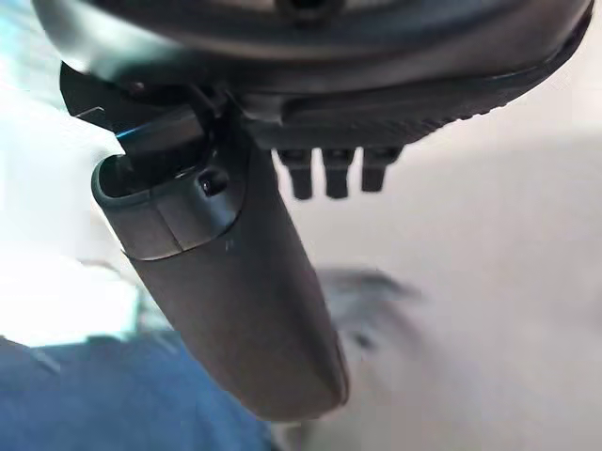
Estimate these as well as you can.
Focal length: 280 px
A string stretched from pixel (583, 274) to pixel (547, 352) would measure 11.1 centimetres.
As the crow flies, pixel (189, 228) to pixel (241, 57) is 3.5 centimetres.
The real-world distance between pixel (313, 321) and pixel (197, 77) is approximately 6.7 centimetres.
The picture puts pixel (189, 228) at a depth of 6.2 centimetres.
